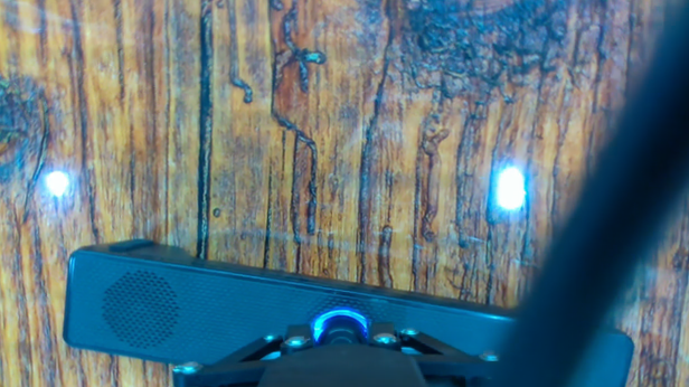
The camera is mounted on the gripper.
Euclidean pixel (270, 175)–pixel (166, 271) (inches): 3.5
sensor-to-pixel (28, 272) distance (inches): 13.7
sensor-to-pixel (270, 175) distance (inches): 12.9
pixel (633, 200)–pixel (197, 342) distance (inches): 11.0
